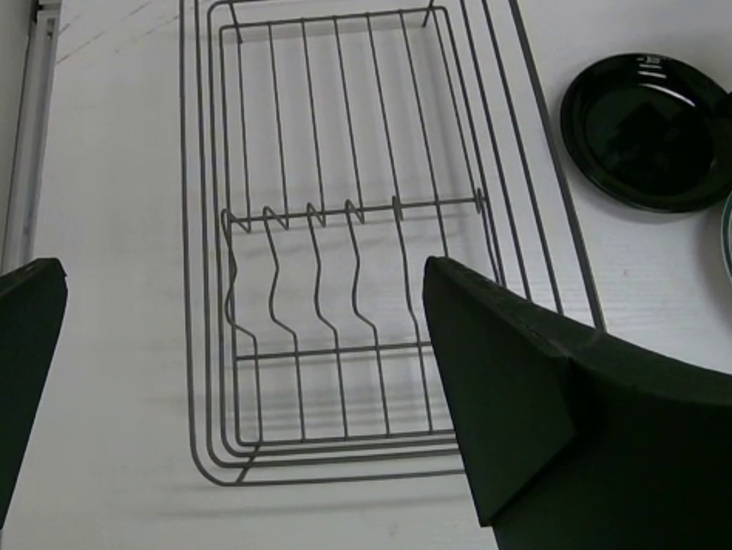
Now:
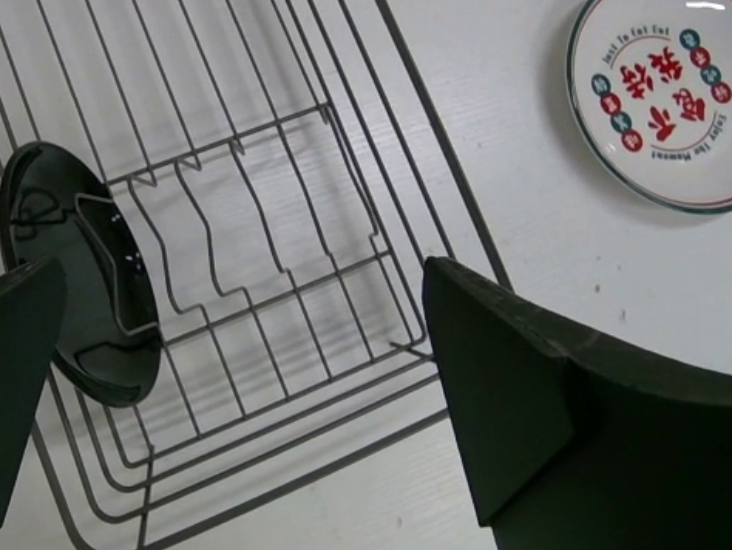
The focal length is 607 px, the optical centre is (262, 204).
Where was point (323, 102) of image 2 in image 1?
[480, 196]
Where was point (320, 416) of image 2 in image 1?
[414, 467]
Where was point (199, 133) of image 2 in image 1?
[371, 199]
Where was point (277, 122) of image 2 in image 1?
[436, 203]
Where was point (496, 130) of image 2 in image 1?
[642, 263]
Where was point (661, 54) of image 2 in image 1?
out of view
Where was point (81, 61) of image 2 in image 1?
[293, 125]
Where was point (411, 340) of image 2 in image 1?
hidden
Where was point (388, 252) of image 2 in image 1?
hidden
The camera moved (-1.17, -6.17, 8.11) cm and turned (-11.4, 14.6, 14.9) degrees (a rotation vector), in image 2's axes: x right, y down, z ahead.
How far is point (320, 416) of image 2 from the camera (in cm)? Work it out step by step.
In image 1: (414, 467)
Lens distortion: small
Corrected for the turn = (414, 467) rotated by (11.4, -14.6, -14.9) degrees = (295, 303)
Parallax in y = 303 − 416 = -113 px
Pixels from centre = 303 − 204 = 99 px
Depth = (focal length × move down − pixels from centre × move ahead) / parallax = (607 × (-6.17) − 99 × 8.11) / (-113) = (-3745.19 − 802.89) / (-113) = -4548.08 / (-113) = 40.2 cm
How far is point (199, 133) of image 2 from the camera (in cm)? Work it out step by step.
In image 1: (371, 199)
Lens distortion: small
Corrected for the turn = (371, 199) rotated by (11.4, -14.6, -14.9) degrees = (196, 70)
Parallax in y = 70 − 133 = -63 px
Pixels from centre = 70 − 204 = -134 px
Depth = (focal length × move down − pixels from centre × move ahead) / parallax = (607 × (-6.17) − (-134) × 8.11) / (-63) = (-3745.19 − (-1086.74)) / (-63) = -2658.45 / (-63) = 42.2 cm
